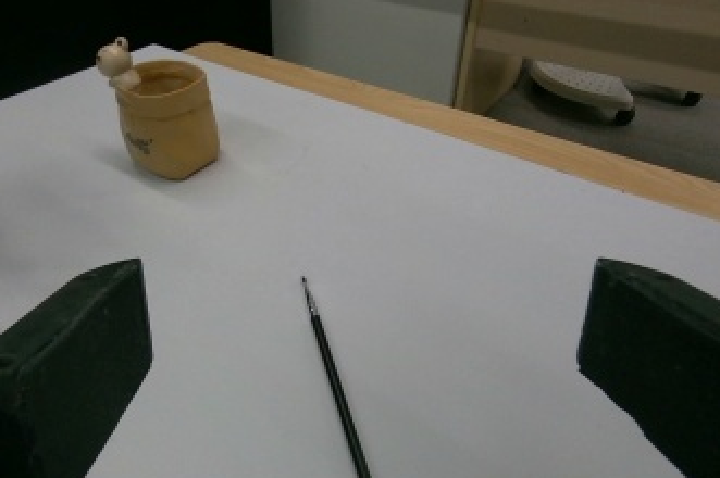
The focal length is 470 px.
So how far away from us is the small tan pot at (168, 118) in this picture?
370 mm
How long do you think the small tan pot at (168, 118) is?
109 mm
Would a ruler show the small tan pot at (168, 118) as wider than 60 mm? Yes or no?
Yes
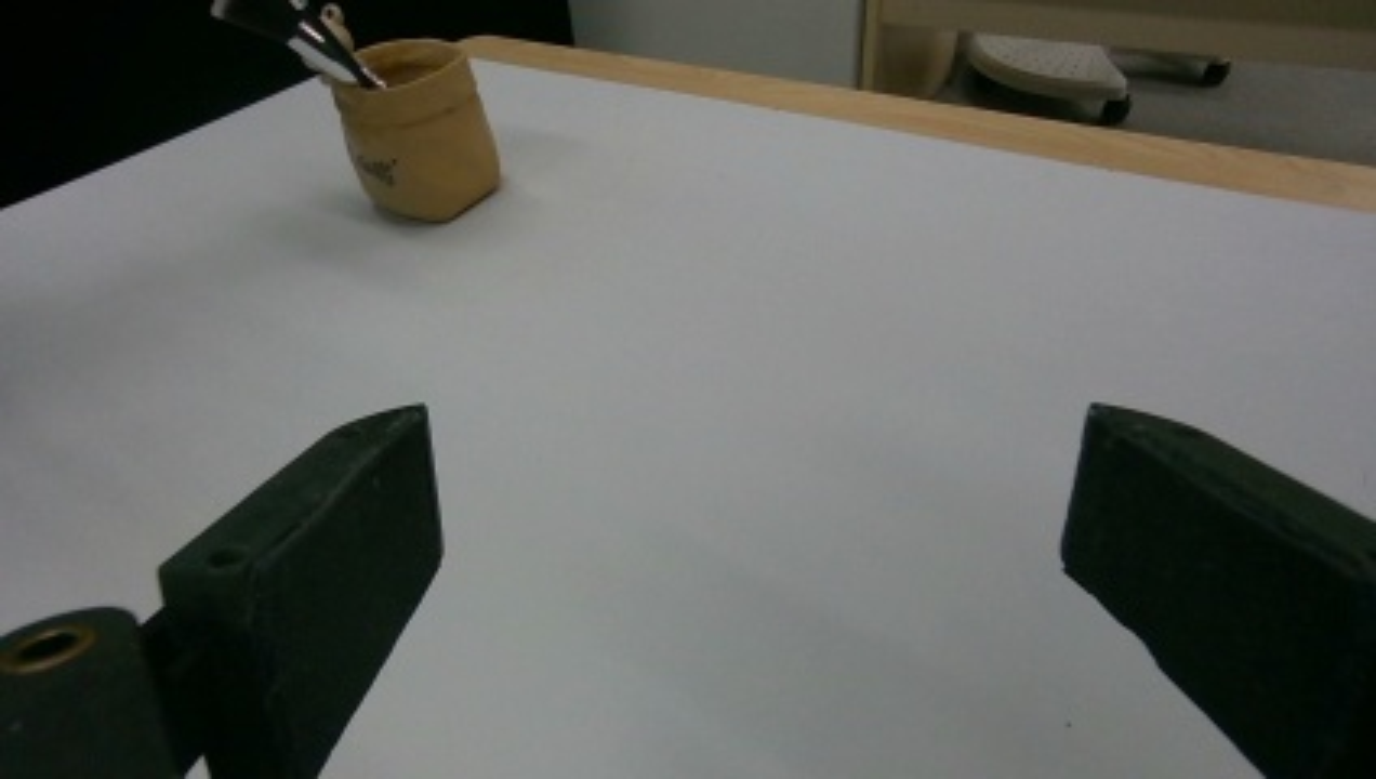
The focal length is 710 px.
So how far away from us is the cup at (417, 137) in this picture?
368 mm
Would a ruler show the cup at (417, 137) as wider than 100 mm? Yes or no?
No
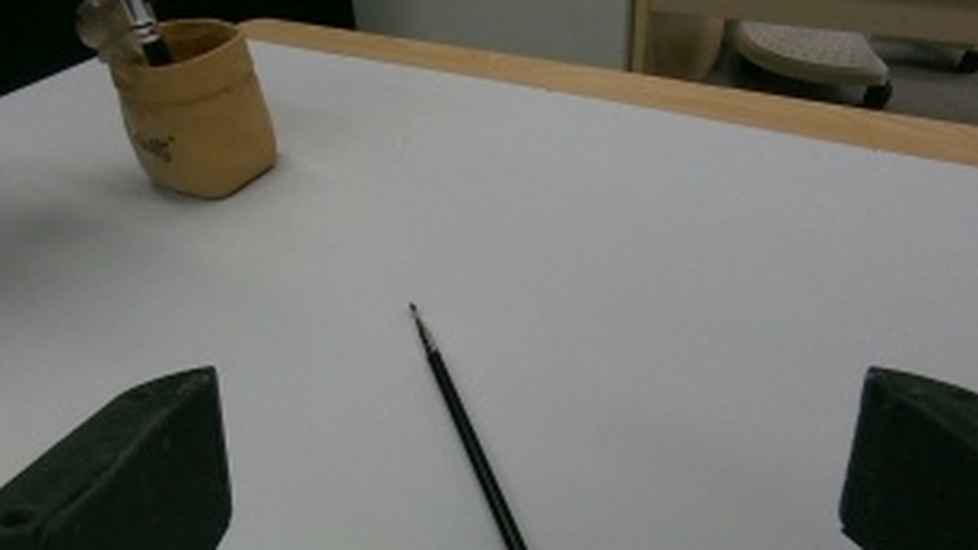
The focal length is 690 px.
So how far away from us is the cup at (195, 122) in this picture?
367 mm
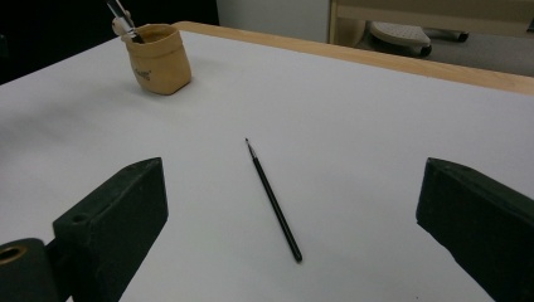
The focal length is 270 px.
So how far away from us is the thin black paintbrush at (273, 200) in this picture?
241 mm
